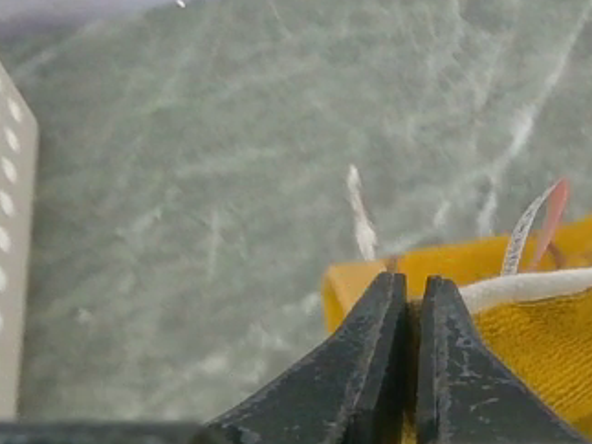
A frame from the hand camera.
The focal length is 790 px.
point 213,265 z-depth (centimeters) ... 28.1
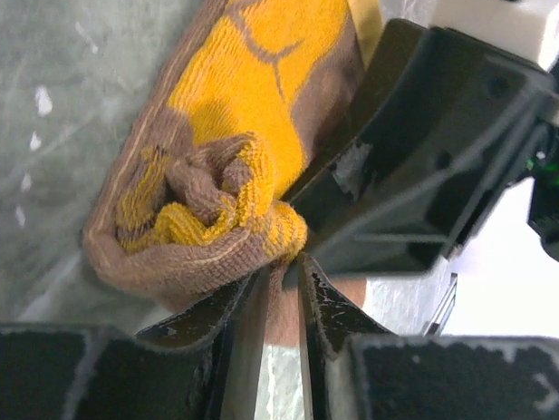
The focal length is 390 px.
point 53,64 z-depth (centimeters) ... 10.6
